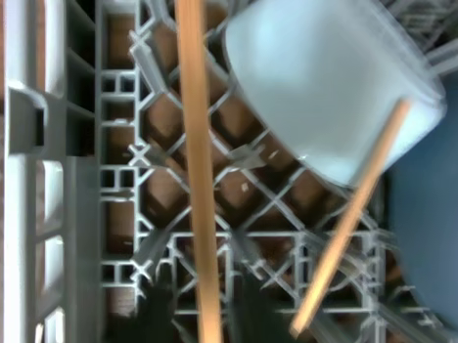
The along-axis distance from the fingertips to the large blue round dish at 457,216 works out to 0.064m.
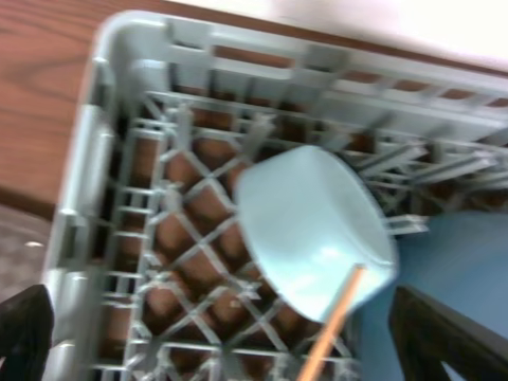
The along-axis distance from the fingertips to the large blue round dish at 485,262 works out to 0.103m.
